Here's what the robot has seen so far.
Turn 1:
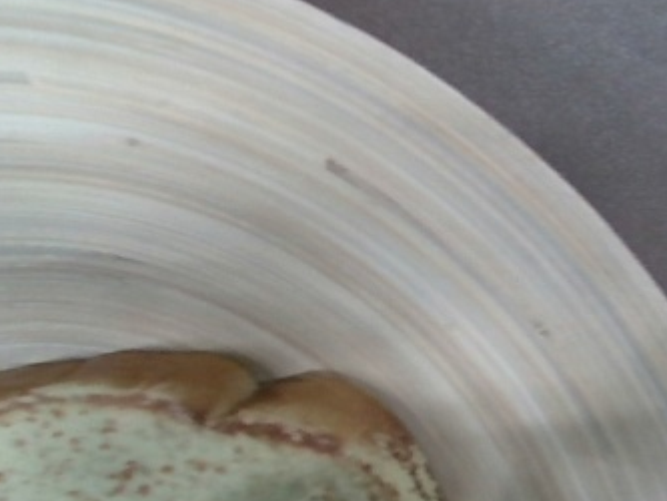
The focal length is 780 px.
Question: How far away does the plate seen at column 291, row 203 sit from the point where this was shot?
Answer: 14.0 cm.

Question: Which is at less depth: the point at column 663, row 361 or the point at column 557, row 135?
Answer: The point at column 663, row 361.

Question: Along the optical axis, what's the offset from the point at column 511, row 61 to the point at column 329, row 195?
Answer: -2.3 cm.

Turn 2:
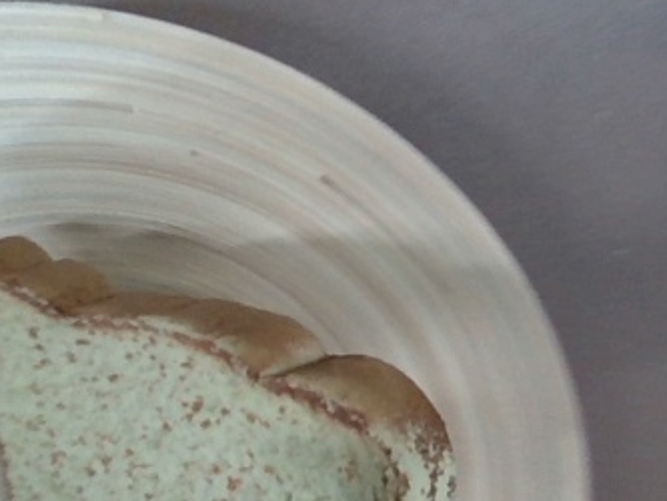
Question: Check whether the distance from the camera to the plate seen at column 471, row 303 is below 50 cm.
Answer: Yes.

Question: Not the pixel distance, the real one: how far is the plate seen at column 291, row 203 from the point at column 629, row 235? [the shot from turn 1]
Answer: 7.5 cm.

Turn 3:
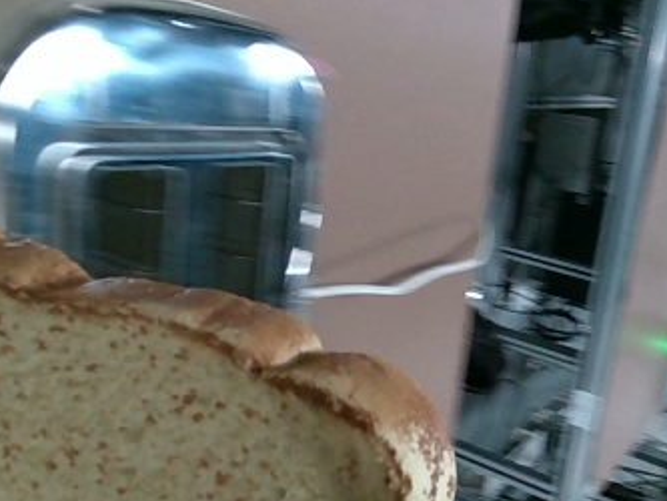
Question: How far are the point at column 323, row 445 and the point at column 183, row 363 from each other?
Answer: 3.3 cm.

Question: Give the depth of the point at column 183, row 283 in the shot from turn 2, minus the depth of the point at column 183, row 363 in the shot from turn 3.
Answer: 8.1 cm.

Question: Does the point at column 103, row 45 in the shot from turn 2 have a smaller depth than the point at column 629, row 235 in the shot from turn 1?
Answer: No.

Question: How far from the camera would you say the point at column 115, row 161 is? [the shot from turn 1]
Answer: 14.4 cm.

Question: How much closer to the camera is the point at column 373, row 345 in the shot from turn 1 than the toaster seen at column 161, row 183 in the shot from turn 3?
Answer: 13.4 cm.

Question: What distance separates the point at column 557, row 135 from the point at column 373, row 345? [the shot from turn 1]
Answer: 6.0 cm.

